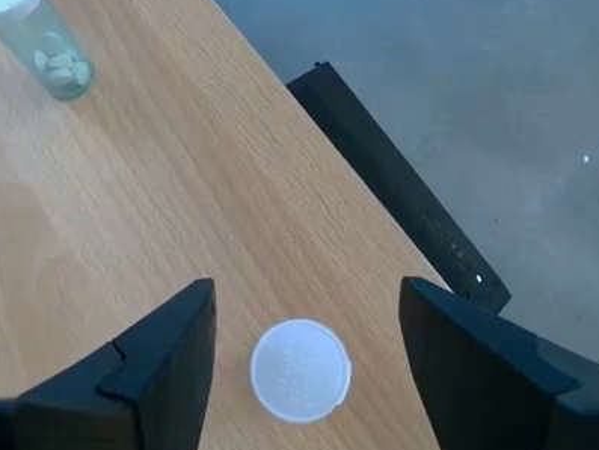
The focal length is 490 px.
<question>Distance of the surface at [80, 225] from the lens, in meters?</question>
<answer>0.200 m.</answer>
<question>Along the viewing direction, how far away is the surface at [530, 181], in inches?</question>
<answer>49.3 in.</answer>
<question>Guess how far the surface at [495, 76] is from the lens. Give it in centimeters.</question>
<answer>132.7 cm.</answer>
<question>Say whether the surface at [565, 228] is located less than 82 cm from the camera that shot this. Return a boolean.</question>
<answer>False</answer>
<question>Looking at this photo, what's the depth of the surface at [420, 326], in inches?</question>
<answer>3.8 in.</answer>
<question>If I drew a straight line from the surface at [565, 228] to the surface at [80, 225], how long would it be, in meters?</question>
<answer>1.259 m.</answer>
